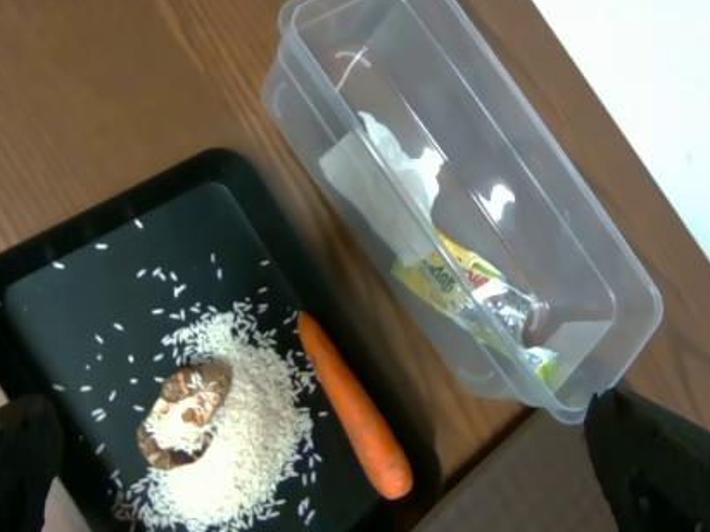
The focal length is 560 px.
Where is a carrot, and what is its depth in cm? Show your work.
Location: (380, 455)
Opposite edges: (310, 317), (401, 496)
Apparent size = √((401 − 310)² + (496 − 317)²) = 201 px
True size ≈ 13.0 cm
Distance from the camera = focal length × true size ÷ apparent size = 560 × 13.0 ÷ 201 = 36.2 cm
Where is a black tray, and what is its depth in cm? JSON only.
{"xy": [35, 306], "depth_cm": 34.0}
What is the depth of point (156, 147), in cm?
39.2
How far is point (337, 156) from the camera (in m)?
0.374
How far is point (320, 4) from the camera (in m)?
0.366
